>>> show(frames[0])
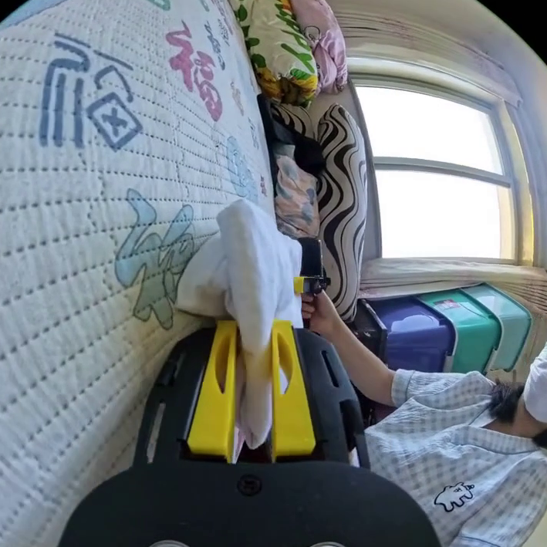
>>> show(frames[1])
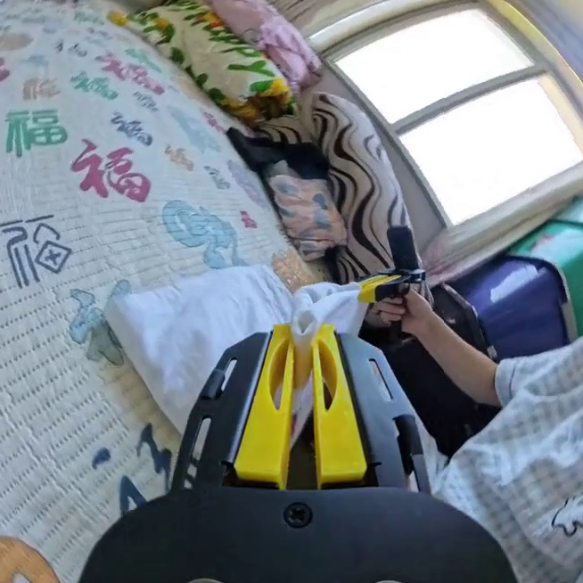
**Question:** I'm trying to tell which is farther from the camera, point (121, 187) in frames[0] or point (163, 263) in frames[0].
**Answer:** point (163, 263) in frames[0]

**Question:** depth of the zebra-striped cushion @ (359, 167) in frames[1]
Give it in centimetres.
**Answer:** about 70.0 cm

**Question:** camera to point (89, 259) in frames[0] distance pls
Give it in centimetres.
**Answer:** about 5.8 cm

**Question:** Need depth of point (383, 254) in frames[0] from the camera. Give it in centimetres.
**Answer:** about 114.7 cm

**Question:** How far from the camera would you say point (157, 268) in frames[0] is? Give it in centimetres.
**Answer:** about 9.6 cm

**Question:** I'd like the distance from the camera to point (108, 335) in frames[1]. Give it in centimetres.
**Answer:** about 16.7 cm

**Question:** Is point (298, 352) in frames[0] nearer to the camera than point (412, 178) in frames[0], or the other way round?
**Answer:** point (298, 352) in frames[0]

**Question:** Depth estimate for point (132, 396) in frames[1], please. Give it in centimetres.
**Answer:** about 15.9 cm

